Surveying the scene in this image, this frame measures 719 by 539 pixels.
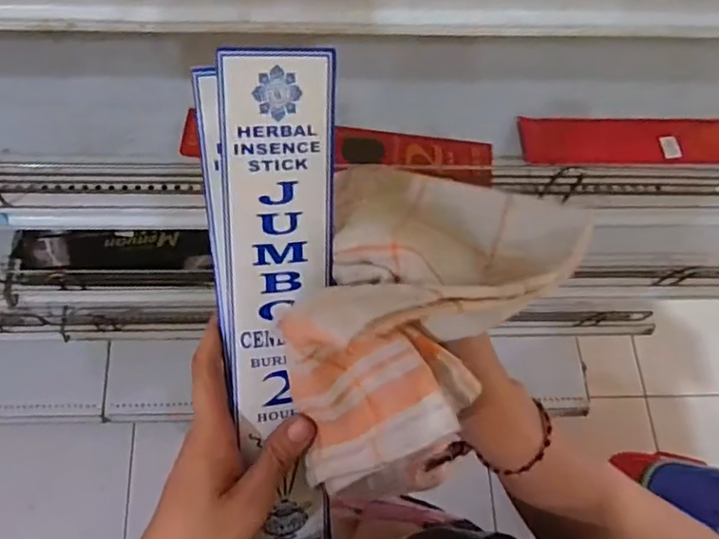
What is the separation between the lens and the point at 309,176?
0.288 meters

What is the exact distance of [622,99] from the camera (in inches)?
26.47

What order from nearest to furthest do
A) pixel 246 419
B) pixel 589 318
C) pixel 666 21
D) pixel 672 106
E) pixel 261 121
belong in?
pixel 261 121 < pixel 246 419 < pixel 666 21 < pixel 672 106 < pixel 589 318

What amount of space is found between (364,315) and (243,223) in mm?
85

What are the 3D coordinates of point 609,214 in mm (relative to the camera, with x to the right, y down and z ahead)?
(253, -56, 632)

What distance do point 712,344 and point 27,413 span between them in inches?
70.86

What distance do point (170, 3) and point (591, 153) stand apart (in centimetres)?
45.8

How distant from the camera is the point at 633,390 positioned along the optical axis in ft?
5.086

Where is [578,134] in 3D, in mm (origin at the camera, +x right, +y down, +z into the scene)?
(220, -137, 624)

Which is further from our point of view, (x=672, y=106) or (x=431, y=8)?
(x=672, y=106)

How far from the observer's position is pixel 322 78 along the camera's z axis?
27.7 centimetres

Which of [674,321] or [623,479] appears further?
[674,321]

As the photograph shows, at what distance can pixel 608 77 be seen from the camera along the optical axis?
0.665 m

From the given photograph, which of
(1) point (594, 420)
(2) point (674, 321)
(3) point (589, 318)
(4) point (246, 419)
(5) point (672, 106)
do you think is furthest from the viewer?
(2) point (674, 321)

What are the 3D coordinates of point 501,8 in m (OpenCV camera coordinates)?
(0.078, -0.145, 0.335)

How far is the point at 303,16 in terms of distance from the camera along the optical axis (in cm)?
32.8

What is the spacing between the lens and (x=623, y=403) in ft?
5.037

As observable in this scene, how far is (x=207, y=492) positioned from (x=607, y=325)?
3.016ft

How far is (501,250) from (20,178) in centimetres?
45.3

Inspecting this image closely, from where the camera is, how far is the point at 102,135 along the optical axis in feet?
1.849

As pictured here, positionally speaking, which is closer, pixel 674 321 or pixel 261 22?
pixel 261 22

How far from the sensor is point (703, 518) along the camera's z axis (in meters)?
1.266

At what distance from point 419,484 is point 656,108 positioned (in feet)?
1.659
